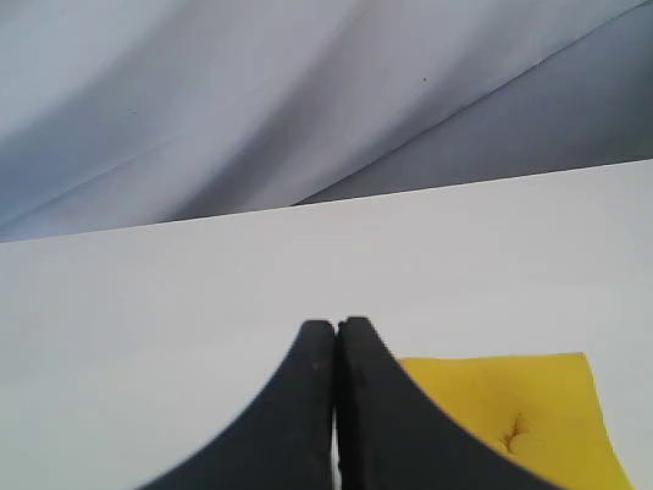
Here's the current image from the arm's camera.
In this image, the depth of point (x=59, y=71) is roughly 815 mm.
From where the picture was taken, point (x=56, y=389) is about 426 mm away.
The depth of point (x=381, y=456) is 70 mm.
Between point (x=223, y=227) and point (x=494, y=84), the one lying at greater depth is point (x=494, y=84).
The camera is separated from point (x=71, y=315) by 498 mm.
